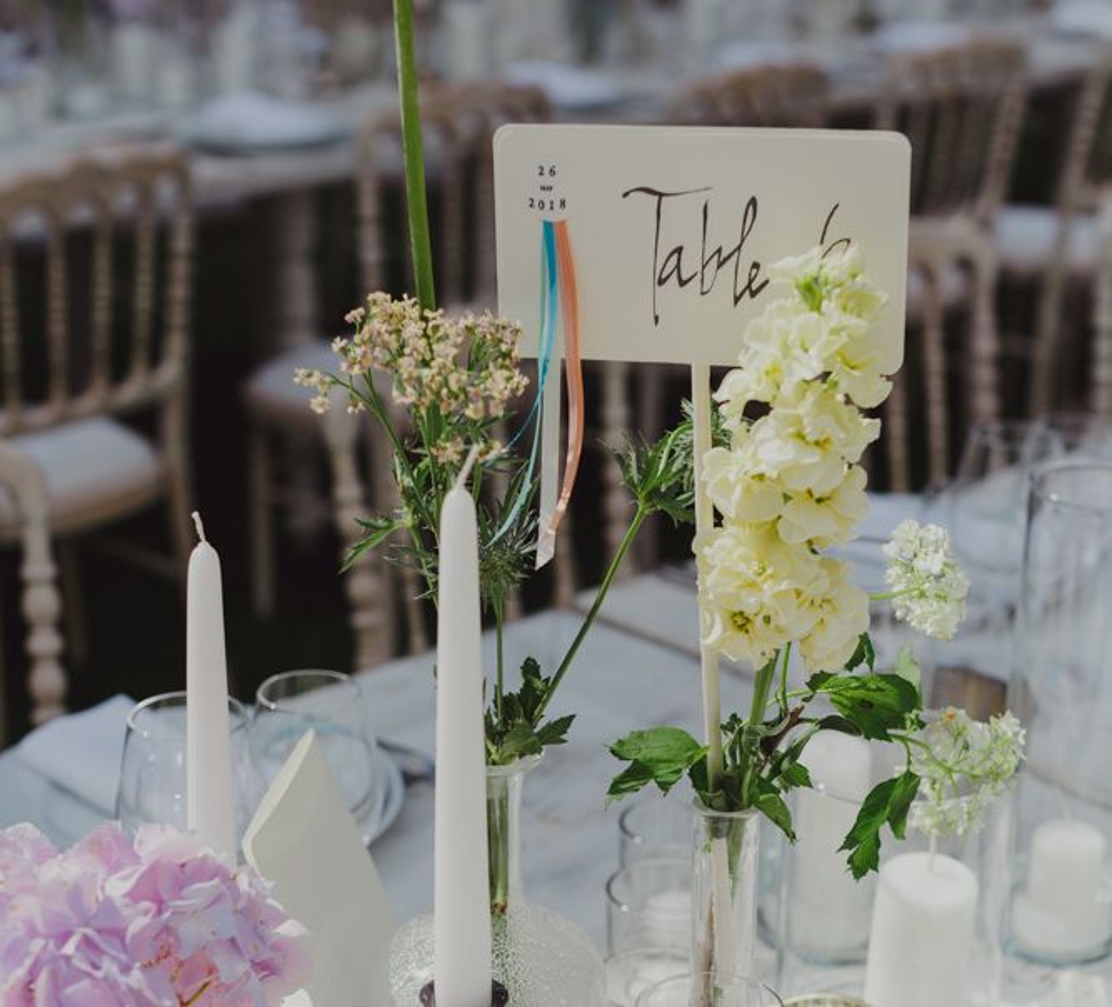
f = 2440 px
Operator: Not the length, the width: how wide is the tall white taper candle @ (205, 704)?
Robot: around 0.7 inches
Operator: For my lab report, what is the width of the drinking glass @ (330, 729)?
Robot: around 3.1 inches
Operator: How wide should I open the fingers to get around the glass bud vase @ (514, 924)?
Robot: around 4.4 inches
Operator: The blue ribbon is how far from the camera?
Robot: around 45.5 inches
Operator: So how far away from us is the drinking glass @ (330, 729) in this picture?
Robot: around 58.9 inches
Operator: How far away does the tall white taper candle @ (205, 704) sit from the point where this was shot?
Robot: around 44.0 inches
